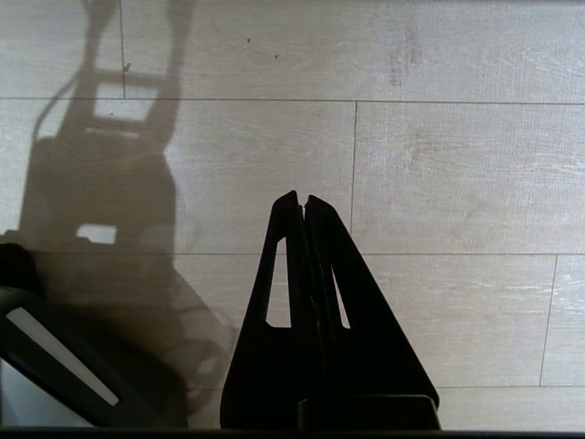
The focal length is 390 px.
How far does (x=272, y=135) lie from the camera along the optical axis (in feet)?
1.660

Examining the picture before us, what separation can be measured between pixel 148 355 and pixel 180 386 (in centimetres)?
6.5

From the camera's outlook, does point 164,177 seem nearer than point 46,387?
No

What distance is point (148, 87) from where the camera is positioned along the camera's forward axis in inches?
19.09

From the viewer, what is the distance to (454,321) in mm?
569

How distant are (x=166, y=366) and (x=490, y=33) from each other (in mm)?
615

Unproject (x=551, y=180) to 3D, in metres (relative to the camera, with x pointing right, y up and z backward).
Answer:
(0.346, 0.052, -0.542)

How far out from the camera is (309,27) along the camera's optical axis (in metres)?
0.486

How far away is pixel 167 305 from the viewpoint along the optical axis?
534mm

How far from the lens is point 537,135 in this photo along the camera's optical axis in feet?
1.736

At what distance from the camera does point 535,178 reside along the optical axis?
1.771ft

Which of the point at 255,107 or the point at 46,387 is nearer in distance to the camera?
the point at 46,387

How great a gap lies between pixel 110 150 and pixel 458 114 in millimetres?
451

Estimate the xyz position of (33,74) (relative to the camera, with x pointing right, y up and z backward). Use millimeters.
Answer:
(-323, 182, -472)

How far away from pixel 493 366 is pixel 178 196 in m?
0.512

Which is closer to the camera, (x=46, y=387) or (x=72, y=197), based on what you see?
(x=46, y=387)

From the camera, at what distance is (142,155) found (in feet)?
1.635

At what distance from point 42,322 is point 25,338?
3.1 centimetres

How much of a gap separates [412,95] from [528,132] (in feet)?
0.533

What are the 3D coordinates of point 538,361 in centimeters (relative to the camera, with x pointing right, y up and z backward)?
(35.8, -20.8, -59.0)

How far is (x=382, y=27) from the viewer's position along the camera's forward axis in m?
0.492
